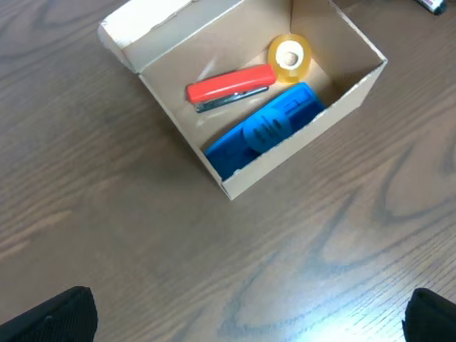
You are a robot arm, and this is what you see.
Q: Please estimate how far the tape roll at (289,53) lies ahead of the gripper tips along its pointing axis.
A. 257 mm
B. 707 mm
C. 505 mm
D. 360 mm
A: D
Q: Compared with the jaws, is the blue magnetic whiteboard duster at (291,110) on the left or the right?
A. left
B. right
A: B
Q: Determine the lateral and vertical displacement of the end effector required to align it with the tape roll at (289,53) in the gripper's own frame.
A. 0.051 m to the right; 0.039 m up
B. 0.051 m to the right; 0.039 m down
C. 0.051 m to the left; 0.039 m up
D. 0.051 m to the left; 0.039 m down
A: A
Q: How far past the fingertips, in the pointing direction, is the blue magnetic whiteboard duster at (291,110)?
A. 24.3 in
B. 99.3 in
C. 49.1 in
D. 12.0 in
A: D
